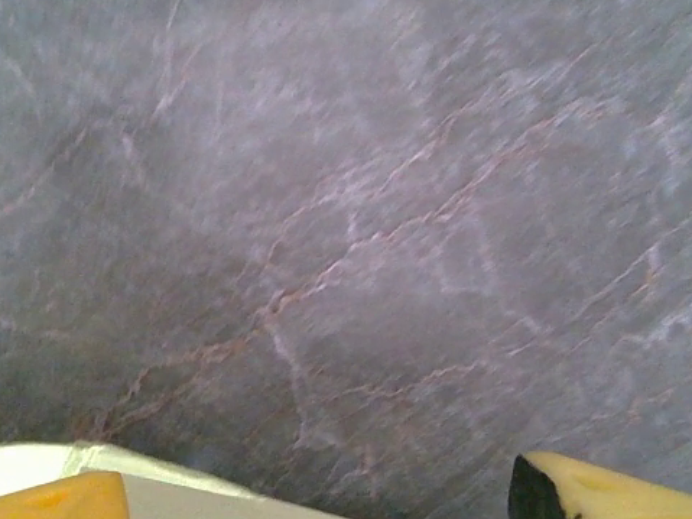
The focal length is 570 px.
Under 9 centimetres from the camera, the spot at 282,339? no
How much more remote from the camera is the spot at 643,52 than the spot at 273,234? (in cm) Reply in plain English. About 3.6 centimetres.
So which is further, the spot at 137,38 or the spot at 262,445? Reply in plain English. the spot at 262,445
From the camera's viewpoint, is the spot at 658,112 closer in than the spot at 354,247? no
